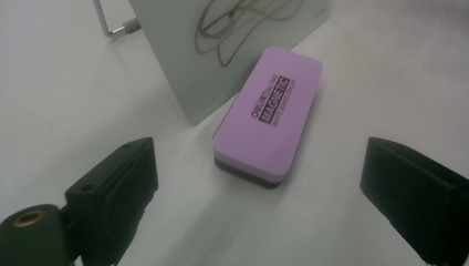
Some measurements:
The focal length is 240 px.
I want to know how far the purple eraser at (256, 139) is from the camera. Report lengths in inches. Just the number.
6.0

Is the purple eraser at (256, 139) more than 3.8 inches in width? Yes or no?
no

